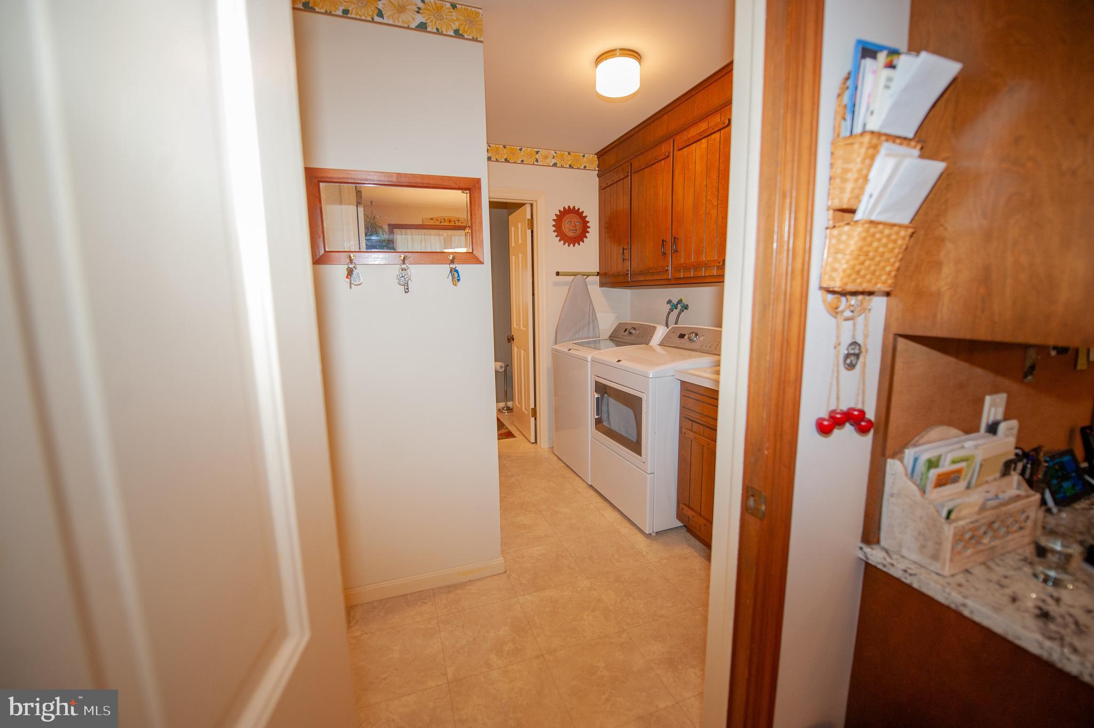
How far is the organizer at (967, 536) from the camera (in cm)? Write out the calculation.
Edges: (881, 517), (1037, 517)
Physical span ≈ 32.1 cm
Apparent span = 1037 - 881 = 156 px
Focal length ≈ 420 px
Depth = focal length × physical span / apparent span = 420 × 32.1 / 156 = 86.4 cm
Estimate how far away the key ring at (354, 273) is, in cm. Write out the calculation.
Edges: (347, 254), (359, 285)
Physical span ≈ 12.6 cm
Apparent span = √((359 - 347)² + (285 - 254)²) = 33 px
Depth = focal length × physical span / apparent span = 420 × 12.6 / 33 = 160.4 cm
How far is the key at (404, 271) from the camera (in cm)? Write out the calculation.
Edges: (403, 254), (403, 292)
Physical span ≈ 15.2 cm
Apparent span = 292 - 254 = 38 px
Depth = focal length × physical span / apparent span = 420 × 15.2 / 38 = 168.0 cm
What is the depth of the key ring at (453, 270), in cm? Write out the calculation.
Edges: (454, 255), (454, 286)
Physical span ≈ 12.7 cm
Apparent span = 286 - 255 = 31 px
Depth = focal length × physical span / apparent span = 420 × 12.7 / 31 = 172.1 cm
